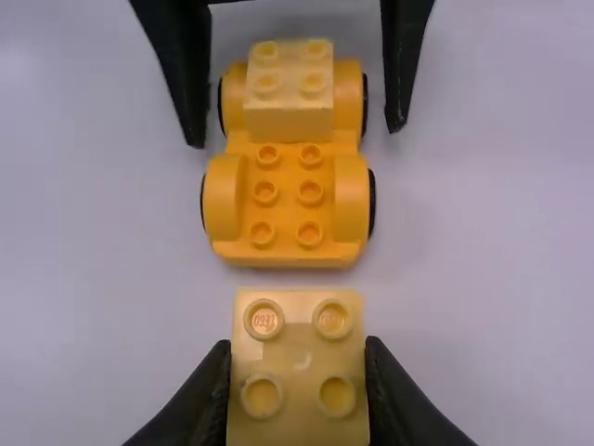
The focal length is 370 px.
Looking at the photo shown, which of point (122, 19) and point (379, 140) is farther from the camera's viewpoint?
point (122, 19)

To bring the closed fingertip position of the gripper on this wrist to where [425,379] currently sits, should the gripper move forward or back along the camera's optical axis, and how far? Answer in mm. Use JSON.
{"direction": "forward", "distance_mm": 27}

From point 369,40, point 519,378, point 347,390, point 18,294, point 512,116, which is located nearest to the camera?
point 347,390

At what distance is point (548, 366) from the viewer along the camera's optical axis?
0.122 m

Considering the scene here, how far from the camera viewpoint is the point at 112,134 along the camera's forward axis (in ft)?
0.575

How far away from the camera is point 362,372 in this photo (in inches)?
3.35

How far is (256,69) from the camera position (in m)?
0.133

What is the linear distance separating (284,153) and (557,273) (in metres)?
0.112

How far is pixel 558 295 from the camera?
0.431ft

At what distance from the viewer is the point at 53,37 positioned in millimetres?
209

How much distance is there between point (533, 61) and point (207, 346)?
203 mm

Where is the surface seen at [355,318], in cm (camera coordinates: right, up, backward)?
(1.4, -2.2, -9.0)

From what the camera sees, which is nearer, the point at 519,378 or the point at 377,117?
the point at 519,378

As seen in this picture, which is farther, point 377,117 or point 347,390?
point 377,117

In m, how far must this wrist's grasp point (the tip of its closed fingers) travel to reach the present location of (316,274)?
0.048

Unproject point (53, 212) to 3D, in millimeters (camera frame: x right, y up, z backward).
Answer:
(-107, 7, -158)

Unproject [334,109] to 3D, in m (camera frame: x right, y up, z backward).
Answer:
(0.014, 0.044, -0.136)

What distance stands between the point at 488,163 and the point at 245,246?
0.365 feet

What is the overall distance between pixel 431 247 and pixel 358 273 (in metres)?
0.031

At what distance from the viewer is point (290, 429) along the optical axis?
0.080 meters

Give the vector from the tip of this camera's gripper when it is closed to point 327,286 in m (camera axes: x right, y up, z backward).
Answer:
(0.010, 0.013, -0.042)

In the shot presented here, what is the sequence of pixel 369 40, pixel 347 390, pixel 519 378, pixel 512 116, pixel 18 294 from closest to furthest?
pixel 347 390 < pixel 519 378 < pixel 18 294 < pixel 512 116 < pixel 369 40

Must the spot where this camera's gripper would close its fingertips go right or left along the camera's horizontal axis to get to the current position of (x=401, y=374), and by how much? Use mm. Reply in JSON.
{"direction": "right", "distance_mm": 20}

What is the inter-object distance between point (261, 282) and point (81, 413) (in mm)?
75

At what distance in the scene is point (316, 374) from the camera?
0.084 metres

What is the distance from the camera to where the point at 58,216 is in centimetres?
15.7

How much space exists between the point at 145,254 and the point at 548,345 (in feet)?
0.503
